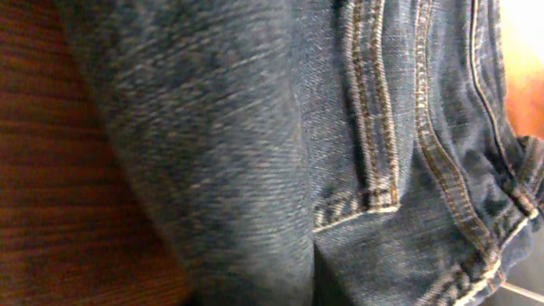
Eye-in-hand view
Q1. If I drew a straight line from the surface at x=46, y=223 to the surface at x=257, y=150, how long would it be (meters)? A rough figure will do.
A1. 0.06 meters

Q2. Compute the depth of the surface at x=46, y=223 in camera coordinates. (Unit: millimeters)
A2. 78 millimeters

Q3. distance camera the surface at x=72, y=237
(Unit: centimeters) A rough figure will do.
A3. 8 centimeters

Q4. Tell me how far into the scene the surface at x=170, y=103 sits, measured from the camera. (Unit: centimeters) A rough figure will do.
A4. 7 centimeters

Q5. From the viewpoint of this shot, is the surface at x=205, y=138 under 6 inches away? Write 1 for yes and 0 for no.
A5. 1

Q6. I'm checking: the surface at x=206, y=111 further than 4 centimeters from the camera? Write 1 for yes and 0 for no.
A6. 1

